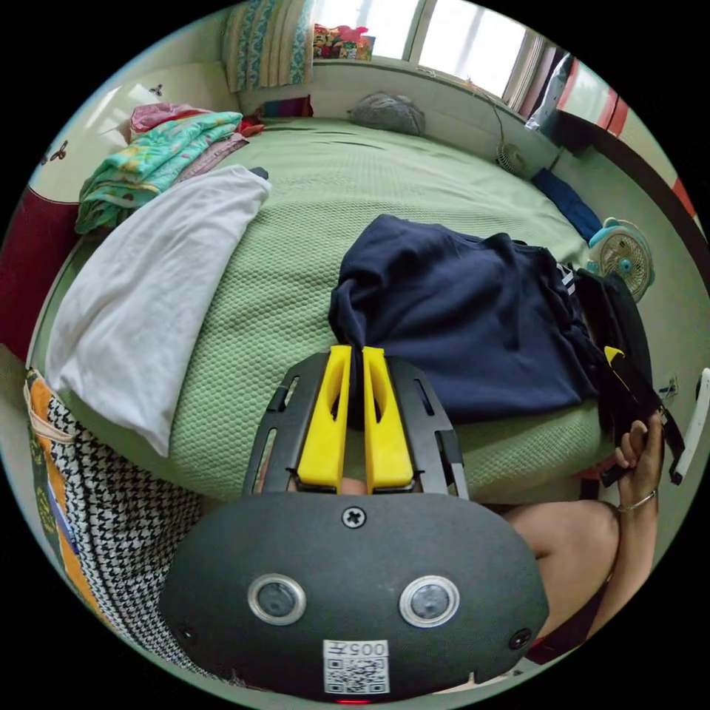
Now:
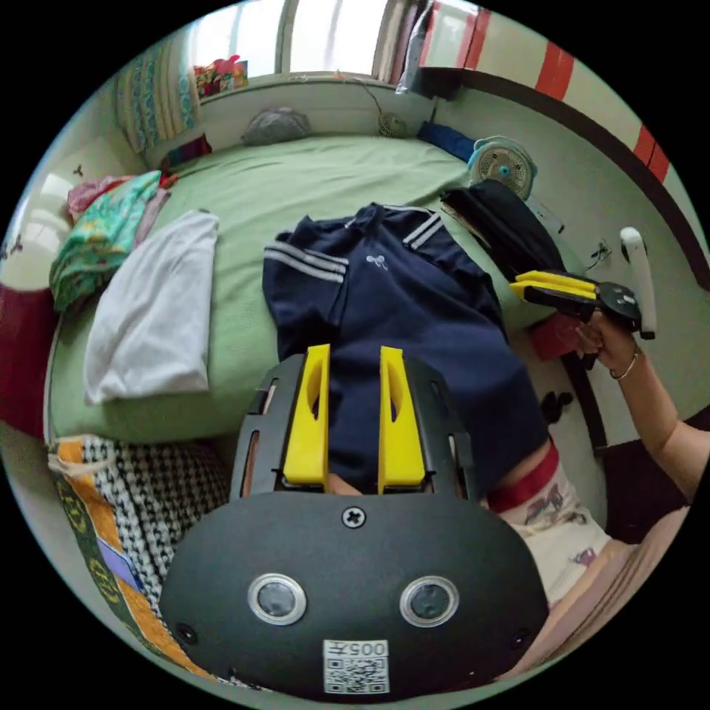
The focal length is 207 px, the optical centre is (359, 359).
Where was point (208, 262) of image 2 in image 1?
[225, 251]
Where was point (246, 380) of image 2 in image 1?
[219, 469]
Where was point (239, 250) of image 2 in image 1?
[279, 245]
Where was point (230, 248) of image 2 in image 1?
[268, 237]
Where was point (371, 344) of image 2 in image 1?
hidden
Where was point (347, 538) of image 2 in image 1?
on the gripper
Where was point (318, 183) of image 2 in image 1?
[423, 189]
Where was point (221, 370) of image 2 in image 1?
[189, 439]
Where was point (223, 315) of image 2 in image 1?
[215, 351]
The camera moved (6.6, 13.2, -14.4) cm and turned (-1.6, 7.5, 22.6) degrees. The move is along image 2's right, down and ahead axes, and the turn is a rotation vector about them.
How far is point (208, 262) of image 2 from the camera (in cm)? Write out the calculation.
Same point in image 1: (225, 251)
Lens distortion: too large to triangulate
Estimated depth ≈ 31.4 cm
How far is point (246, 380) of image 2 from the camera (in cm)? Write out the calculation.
Same point in image 1: (219, 469)
Lens distortion: too large to triangulate
Estimated depth ≈ 30.5 cm
